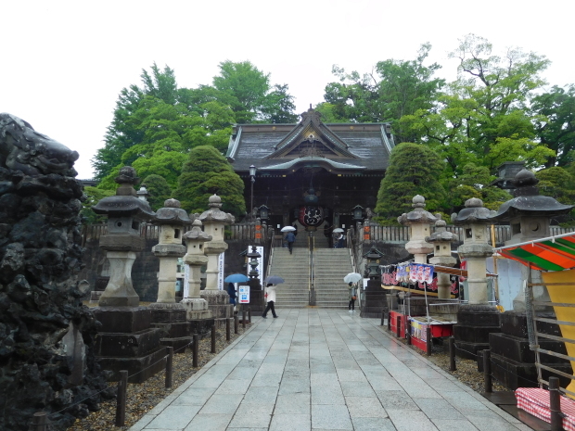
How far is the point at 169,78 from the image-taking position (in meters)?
38.8

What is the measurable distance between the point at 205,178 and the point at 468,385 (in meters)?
21.0

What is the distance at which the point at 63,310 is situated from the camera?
491 cm

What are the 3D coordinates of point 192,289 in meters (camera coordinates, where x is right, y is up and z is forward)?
(-2.94, -2.30, 12.75)

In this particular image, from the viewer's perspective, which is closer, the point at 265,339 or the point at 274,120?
the point at 265,339

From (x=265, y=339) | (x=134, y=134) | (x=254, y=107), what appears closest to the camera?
(x=265, y=339)

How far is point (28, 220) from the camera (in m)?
4.70

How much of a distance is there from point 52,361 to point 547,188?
2629 centimetres

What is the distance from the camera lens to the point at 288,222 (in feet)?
103

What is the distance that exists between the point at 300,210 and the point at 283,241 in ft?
8.60

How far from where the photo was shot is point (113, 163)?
114 feet

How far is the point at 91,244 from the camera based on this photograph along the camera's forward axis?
1002 inches

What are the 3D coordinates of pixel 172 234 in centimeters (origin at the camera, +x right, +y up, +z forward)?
(-300, -51, 1077)

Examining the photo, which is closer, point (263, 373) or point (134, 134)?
point (263, 373)

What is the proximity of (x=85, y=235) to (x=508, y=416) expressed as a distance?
25.7 m

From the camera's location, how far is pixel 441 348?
10141 mm

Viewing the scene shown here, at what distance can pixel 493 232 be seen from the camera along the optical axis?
821 inches

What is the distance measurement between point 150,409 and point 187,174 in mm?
21054

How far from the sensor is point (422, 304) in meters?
12.9

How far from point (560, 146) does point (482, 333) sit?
29.1 m

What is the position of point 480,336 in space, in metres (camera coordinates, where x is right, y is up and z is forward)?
(4.13, -2.60, 8.80)

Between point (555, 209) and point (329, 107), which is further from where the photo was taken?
point (329, 107)

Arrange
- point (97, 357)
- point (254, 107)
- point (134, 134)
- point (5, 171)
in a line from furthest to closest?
point (254, 107) > point (134, 134) > point (97, 357) > point (5, 171)
